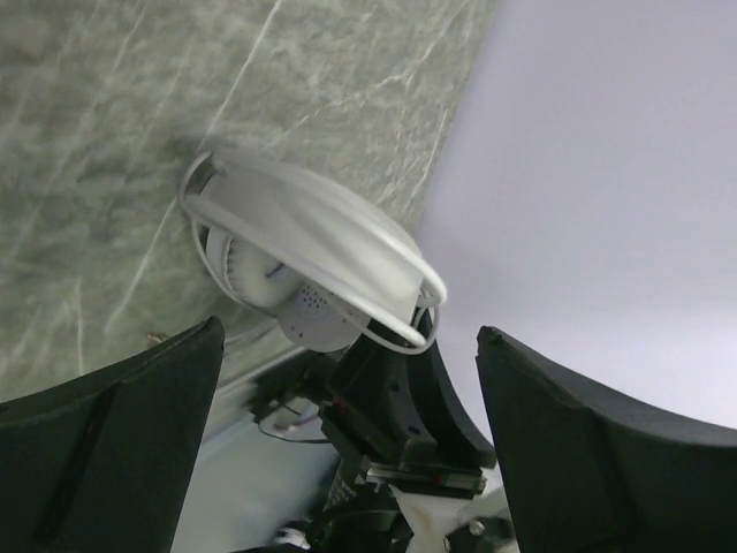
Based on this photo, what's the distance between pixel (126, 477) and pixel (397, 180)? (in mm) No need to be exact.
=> 535 mm
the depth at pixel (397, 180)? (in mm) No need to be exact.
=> 589 mm
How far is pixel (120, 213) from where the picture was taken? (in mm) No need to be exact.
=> 270 mm
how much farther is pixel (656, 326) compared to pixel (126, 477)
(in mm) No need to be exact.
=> 556 mm
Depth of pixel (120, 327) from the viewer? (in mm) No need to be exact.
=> 310 mm
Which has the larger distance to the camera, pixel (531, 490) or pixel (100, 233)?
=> pixel (100, 233)
